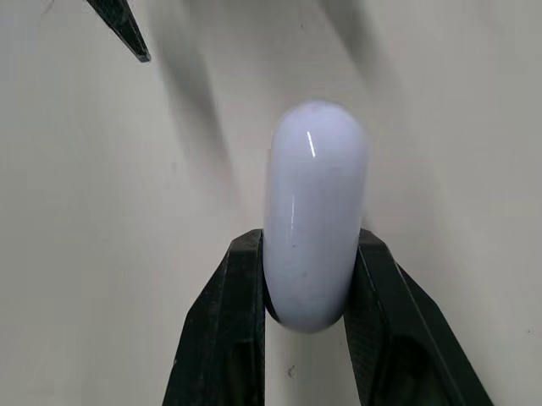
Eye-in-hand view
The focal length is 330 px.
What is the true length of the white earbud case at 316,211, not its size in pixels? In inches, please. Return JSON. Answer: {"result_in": 2.0}
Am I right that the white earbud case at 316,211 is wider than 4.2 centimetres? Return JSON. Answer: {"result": false}
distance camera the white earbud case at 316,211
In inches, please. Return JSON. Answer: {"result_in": 2.6}
